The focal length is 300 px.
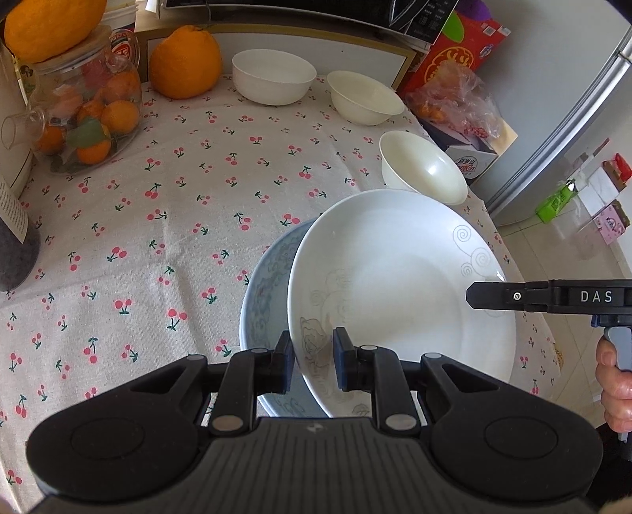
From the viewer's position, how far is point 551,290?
125mm

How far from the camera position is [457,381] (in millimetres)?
80

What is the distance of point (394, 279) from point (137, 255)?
192mm

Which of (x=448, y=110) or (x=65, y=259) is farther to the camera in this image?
(x=448, y=110)

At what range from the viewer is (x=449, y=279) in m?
0.199

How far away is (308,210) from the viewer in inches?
10.63

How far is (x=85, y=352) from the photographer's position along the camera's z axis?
6.13 inches

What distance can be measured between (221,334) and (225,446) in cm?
15.1

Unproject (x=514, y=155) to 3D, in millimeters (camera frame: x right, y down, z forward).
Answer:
(584, -328, 658)

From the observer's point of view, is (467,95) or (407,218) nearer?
(407,218)

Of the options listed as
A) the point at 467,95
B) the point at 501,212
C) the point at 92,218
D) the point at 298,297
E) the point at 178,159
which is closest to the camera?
the point at 298,297

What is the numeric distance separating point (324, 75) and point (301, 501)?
538 millimetres

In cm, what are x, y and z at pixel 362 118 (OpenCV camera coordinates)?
(6.5, -19.9, 35.3)

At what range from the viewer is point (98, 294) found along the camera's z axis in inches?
6.97

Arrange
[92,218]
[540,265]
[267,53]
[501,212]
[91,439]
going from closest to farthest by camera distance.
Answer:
[91,439]
[92,218]
[267,53]
[501,212]
[540,265]

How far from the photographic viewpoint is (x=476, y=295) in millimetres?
183

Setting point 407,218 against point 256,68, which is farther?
point 256,68

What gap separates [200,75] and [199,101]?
0.126 feet

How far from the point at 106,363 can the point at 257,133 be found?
0.891 feet

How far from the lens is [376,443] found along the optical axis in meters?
0.053

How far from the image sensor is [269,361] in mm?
104

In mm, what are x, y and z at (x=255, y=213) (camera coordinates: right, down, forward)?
(-51, -48, 252)

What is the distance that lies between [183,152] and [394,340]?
0.844 ft
